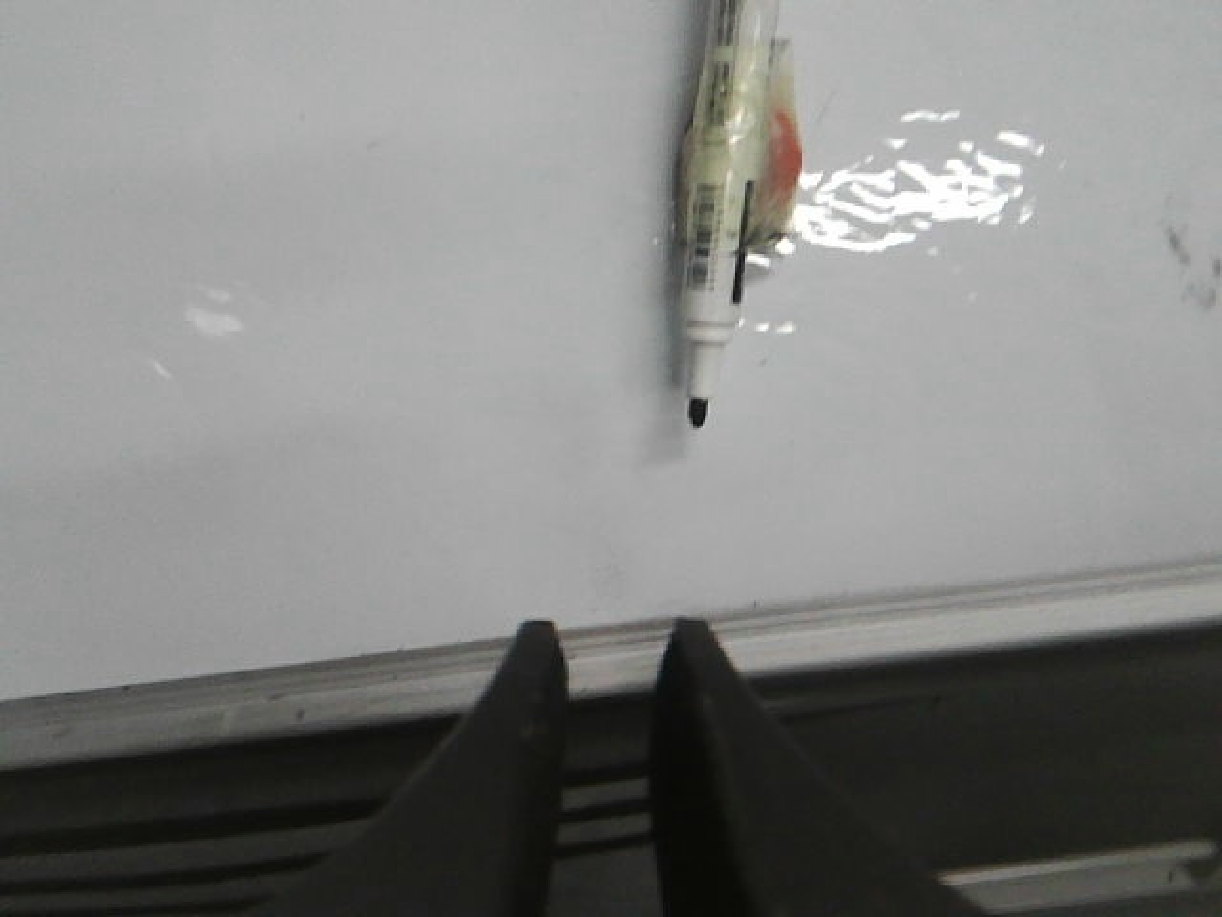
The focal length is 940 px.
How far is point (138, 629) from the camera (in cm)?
25.6
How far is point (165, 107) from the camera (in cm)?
22.9
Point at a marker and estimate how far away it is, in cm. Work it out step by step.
Location: (732, 119)
Edges: (680, 209), (751, 215)
Span in the image = √((751 − 680)² + (215 − 209)²) = 71 px
True span ≈ 1.6 cm
Depth = focal length × true span / span in the image = 940 × 1.6 / 71 = 21.2 cm
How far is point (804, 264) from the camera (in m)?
0.24
